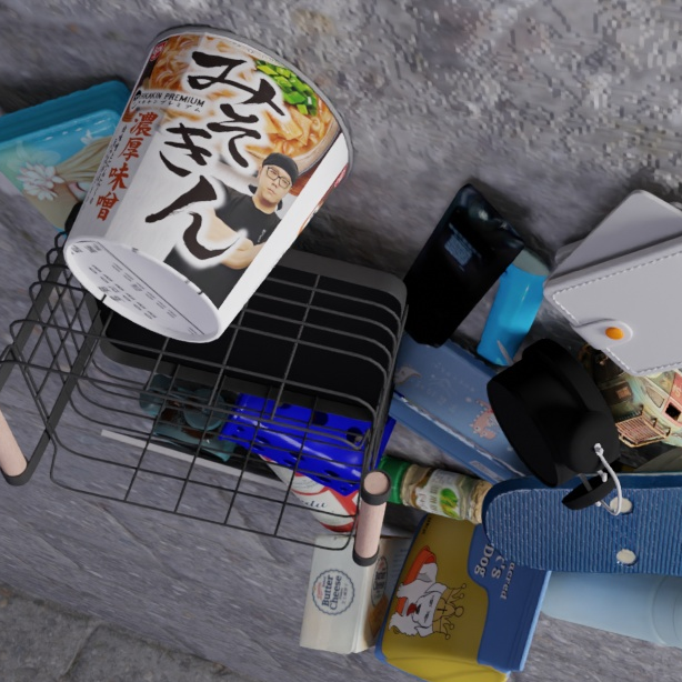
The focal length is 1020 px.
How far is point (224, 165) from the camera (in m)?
0.473
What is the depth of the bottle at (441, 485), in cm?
90.8
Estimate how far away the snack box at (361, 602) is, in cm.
101.6
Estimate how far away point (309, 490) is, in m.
0.888
